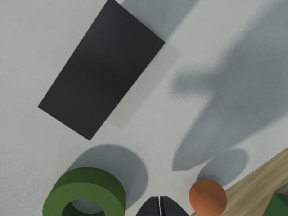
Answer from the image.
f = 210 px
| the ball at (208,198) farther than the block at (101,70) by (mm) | 41 |
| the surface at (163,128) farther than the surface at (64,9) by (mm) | 25 |
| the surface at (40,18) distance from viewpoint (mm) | 133 |
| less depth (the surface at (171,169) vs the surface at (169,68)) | surface at (169,68) |
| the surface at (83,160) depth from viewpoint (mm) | 164 |
